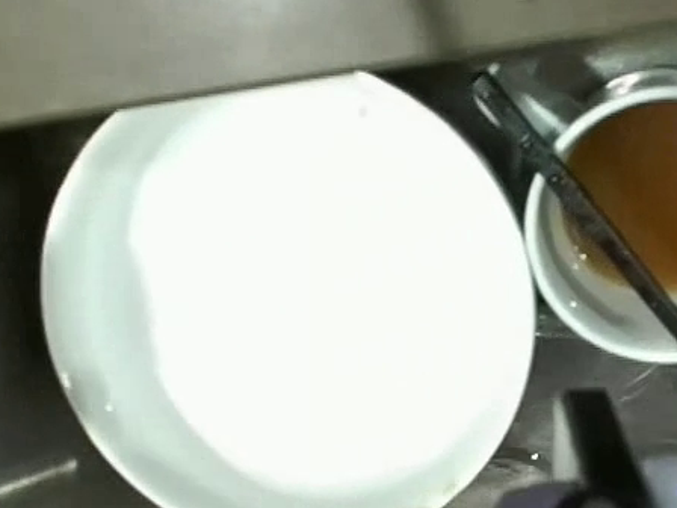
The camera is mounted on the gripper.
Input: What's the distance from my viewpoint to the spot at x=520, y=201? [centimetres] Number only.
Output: 35.4
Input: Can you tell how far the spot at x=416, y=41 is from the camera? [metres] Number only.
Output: 0.212
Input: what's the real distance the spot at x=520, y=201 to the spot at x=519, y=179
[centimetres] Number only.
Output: 0.7
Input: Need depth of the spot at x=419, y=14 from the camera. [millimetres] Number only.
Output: 211
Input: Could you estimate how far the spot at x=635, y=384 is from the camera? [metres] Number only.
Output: 0.419
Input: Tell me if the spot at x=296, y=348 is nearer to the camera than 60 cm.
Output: yes
